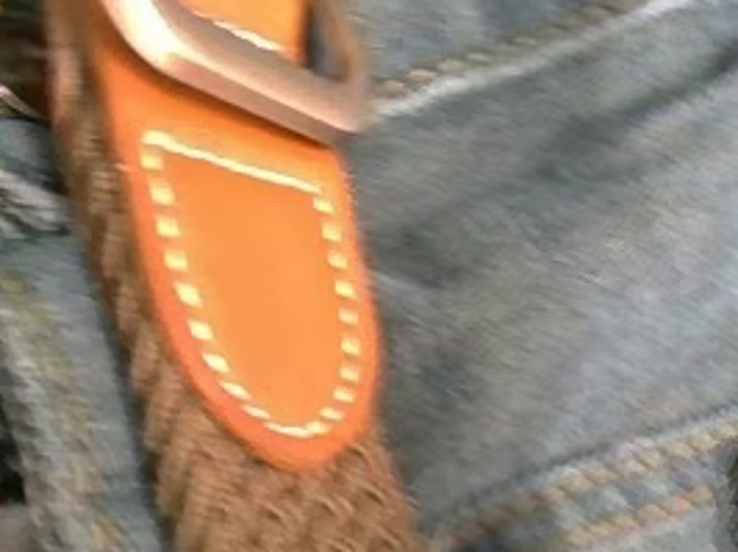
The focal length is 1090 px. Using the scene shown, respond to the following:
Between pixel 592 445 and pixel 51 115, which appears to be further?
pixel 592 445

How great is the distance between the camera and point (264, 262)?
10.1cm

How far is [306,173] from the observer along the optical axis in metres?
0.110

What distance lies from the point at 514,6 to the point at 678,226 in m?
0.036

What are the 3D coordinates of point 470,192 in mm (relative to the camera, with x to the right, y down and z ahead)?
(12, -10, 136)

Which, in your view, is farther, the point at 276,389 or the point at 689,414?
the point at 689,414

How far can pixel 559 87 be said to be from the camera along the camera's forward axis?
0.148m

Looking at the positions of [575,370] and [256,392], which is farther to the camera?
[575,370]

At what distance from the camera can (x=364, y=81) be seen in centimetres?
12.0

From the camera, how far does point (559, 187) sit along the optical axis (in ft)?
0.463

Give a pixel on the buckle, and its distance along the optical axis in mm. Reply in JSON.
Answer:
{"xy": [259, 87], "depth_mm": 104}

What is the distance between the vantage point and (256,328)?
0.097m

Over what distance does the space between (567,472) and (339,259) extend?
41mm

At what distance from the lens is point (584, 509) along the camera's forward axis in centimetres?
12.7

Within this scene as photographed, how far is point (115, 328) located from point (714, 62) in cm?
10.8

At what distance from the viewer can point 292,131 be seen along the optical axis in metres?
0.111

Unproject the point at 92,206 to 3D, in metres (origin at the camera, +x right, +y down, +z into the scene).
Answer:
(-0.024, -0.006, 0.094)
